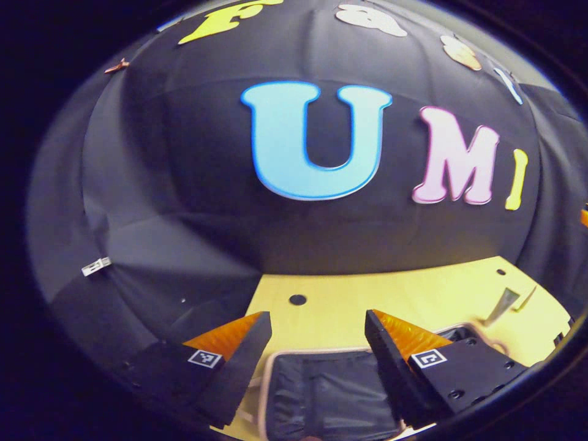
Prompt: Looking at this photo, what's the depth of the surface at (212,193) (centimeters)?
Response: 46.9cm

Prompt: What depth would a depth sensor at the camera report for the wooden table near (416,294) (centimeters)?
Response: 47.3cm

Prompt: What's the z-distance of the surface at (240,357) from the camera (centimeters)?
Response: 7.9cm

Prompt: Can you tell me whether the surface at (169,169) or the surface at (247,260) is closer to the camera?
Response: The surface at (169,169)

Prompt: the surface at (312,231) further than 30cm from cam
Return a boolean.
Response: True

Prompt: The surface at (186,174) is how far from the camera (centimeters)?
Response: 44.4cm

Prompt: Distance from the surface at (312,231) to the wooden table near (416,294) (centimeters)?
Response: 39.5cm

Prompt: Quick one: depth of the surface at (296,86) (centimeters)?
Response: 32.6cm

